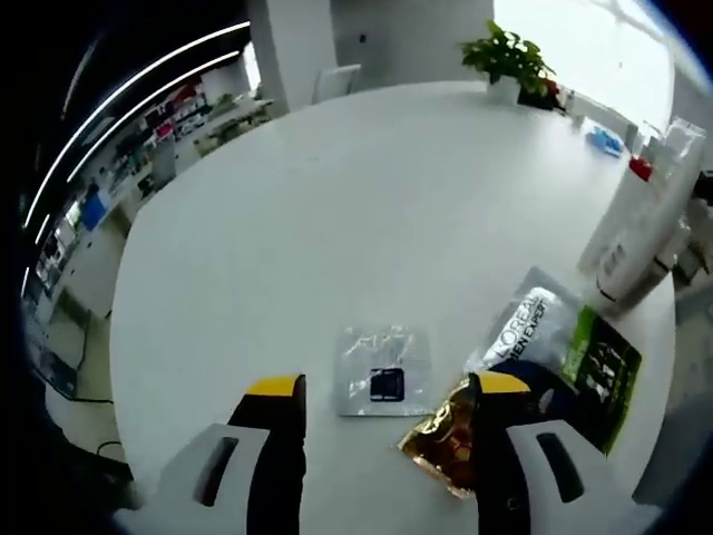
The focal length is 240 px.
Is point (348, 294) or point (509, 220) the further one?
point (509, 220)

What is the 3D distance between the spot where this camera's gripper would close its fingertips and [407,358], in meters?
0.03

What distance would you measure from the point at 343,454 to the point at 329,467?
0.55 inches

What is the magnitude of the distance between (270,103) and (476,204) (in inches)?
85.75

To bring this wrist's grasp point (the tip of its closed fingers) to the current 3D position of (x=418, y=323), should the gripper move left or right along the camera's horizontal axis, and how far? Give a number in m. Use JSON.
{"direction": "right", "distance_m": 0.030}

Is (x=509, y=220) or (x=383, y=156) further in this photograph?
(x=383, y=156)

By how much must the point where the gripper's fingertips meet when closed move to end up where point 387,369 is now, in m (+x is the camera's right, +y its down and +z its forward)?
(0.007, 0.012, 0.022)

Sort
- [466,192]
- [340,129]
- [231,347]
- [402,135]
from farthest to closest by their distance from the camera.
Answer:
[340,129] > [402,135] > [466,192] > [231,347]

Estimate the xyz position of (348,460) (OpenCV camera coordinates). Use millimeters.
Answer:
(-19, 113, 110)

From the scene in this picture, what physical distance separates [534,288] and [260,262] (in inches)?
10.13

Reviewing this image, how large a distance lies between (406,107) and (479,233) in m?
0.54

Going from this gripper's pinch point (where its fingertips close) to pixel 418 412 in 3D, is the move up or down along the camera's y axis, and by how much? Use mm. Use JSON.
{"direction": "down", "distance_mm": 34}

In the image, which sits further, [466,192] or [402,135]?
[402,135]

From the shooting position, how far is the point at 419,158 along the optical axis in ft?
1.04

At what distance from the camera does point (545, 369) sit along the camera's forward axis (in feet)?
0.41

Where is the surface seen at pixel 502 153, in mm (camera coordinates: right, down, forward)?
(212, -208, 327)

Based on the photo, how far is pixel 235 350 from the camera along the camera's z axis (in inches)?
6.32

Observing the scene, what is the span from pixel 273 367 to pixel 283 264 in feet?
0.33

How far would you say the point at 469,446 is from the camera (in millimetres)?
108

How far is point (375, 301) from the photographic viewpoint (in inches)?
7.05

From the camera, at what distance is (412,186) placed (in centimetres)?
27.0

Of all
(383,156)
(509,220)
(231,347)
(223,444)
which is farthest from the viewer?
(383,156)

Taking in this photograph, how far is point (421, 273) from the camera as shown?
0.19 meters

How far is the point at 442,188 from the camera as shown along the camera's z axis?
263mm

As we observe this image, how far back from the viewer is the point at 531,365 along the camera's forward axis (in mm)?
130

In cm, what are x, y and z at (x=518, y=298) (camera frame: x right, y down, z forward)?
(11.1, 1.9, 16.5)

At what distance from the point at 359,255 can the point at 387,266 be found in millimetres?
28
